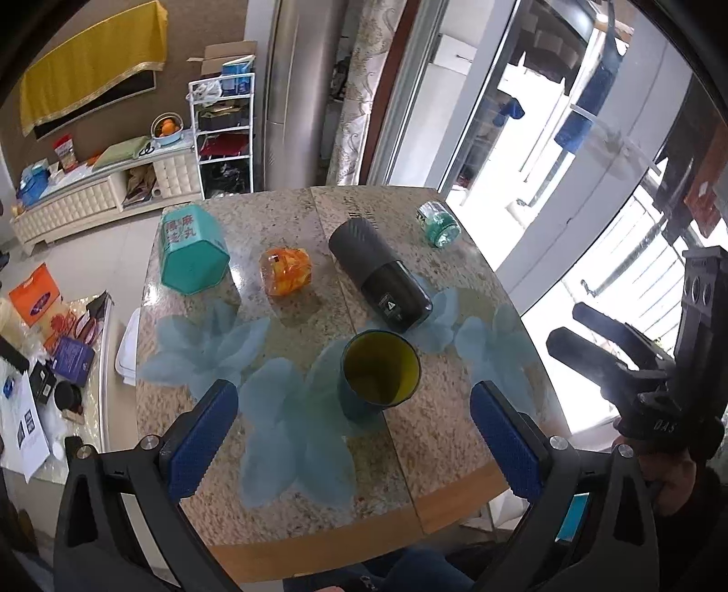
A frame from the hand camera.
In terms of distance to the camera, between the surface at 290,274 and the surface at 347,405 the larger belongs to the surface at 290,274.
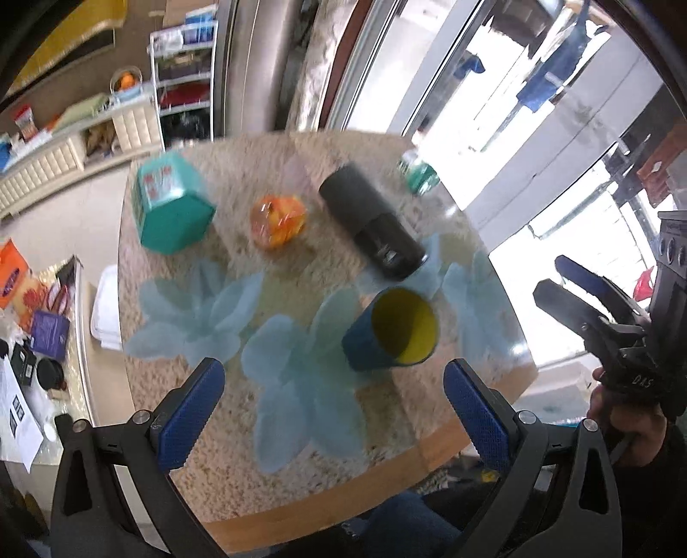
In terms of distance to the camera, between the surface at 281,224 and the surface at 463,141 the larger belongs to the surface at 463,141.
